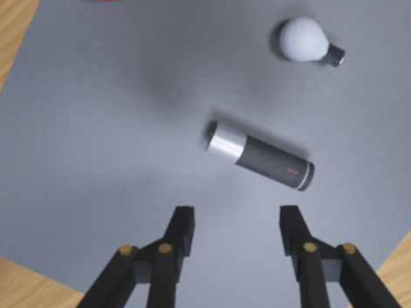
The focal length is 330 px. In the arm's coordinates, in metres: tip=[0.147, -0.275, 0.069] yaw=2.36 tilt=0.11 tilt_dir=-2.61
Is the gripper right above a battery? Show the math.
Battery: at (260, 157)
Where the gripper would land: (233, 164)
Error right in the picture ≈ 0.017 m
Error up in the picture ≈ 0.013 m
Picture right, in the arm's axes = (cos(yaw), sin(yaw)) = (cos(2.36), sin(2.36)) = (-0.710, 0.704)
Picture up, in the arm's axes = (-sin(yaw), cos(yaw)) = (-0.704, -0.710)
Move = error right × picture right + error up × picture up = 0.017 × (-0.710, 0.704) + 0.013 × (-0.704, -0.710) = (-0.021, 0.003) m
Goal = tip + move = (0.147, -0.275) + (-0.021, 0.003) = (0.126, -0.272) m
Distance to move = √((-0.021)² + 0.003²) = 0.021 m
Lined up (within 0.02 m)? 0.021 ≥ 0.02, so no
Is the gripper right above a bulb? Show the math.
Bulb: at (309, 42)
Where the gripper would land: (233, 164)
Error right in the picture ≈ 0.043 m
Error up in the picture ≈ 0.082 m
Picture right, in the arm's axes = (cos(yaw), sin(yaw)) = (cos(2.36), sin(2.36)) = (-0.710, 0.704)
Picture up, in the arm's axes = (-sin(yaw), cos(yaw)) = (-0.704, -0.710)
Move = error right × picture right + error up × picture up = 0.043 × (-0.710, 0.704) + 0.082 × (-0.704, -0.710) = (-0.088, -0.028) m
Goal = tip + move = (0.147, -0.275) + (-0.088, -0.028) = (0.059, -0.303) m
Distance to move = √((-0.088)² + (-0.028)²) = 0.092 m
Lined up (within 0.02 m)? 0.092 ≥ 0.02, so no
